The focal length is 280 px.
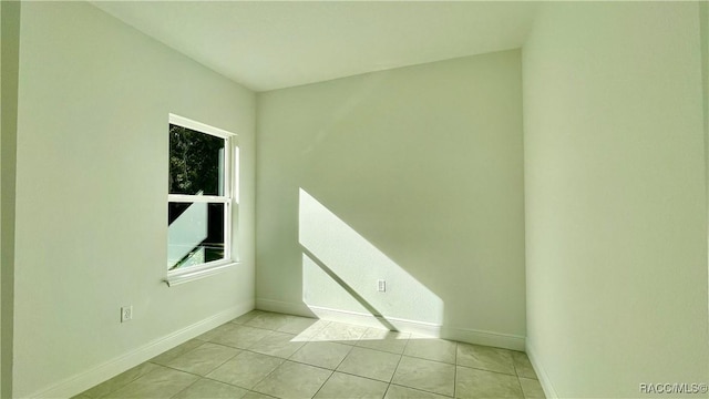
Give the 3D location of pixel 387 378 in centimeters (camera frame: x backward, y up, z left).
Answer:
(-208, -132, -24)

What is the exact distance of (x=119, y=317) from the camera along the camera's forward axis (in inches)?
83.8

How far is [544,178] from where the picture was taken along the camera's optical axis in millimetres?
1906

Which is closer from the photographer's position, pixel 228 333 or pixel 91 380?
pixel 91 380

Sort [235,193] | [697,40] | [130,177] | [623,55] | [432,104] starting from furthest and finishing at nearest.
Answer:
1. [235,193]
2. [432,104]
3. [130,177]
4. [623,55]
5. [697,40]

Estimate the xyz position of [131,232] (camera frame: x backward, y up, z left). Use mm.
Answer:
(-2229, -259, 1772)

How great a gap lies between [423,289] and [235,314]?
2134 millimetres

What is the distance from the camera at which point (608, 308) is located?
1104mm

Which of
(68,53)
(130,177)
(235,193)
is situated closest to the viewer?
(68,53)

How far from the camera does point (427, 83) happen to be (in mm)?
2779

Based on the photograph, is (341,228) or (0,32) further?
(341,228)

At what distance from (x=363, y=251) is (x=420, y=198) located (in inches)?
31.7

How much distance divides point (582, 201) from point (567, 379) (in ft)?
3.21

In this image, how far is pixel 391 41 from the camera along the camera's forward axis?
7.95 ft

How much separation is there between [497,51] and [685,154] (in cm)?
219

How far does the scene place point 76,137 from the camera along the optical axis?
1890 mm

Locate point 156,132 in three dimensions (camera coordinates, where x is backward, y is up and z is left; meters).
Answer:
(-2.42, 0.58, 1.70)

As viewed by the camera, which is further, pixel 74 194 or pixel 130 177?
pixel 130 177

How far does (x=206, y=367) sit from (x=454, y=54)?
343 cm

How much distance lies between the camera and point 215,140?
3.17 m

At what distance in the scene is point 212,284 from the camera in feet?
9.64

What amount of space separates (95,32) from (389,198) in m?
2.66

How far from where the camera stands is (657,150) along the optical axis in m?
0.85
